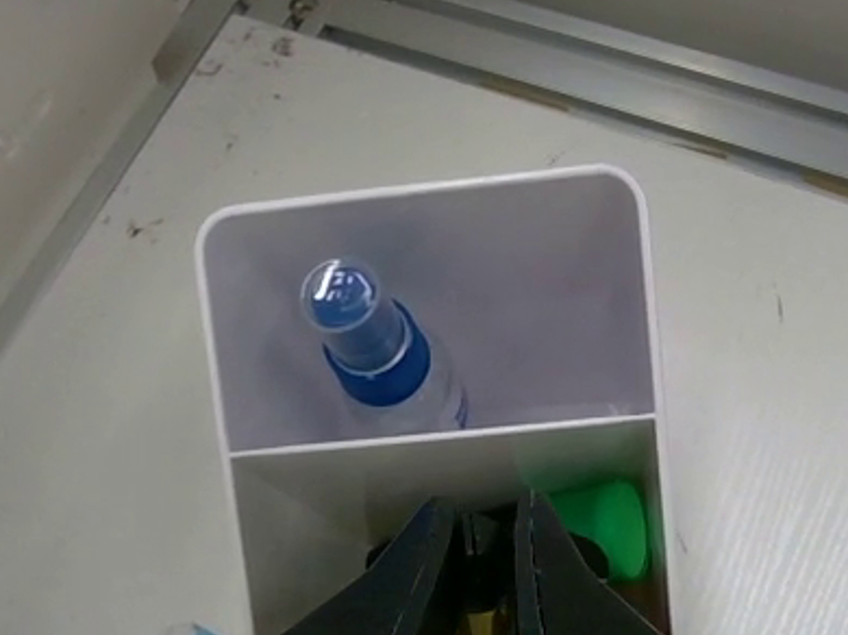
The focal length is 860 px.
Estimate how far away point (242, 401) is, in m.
0.191
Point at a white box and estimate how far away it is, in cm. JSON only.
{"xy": [520, 268], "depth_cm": 19.9}
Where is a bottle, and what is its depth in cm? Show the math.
Pixel: (394, 370)
Opposite edges: (334, 376), (420, 329)
Apparent size = √((420 - 334)² + (376 - 329)²) = 98 px
True size ≈ 2.2 cm
Distance from the camera = focal length · true size / apparent size = 860 · 2.2 / 98 = 19.3 cm
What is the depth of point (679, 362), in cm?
30.4
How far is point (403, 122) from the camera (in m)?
0.352
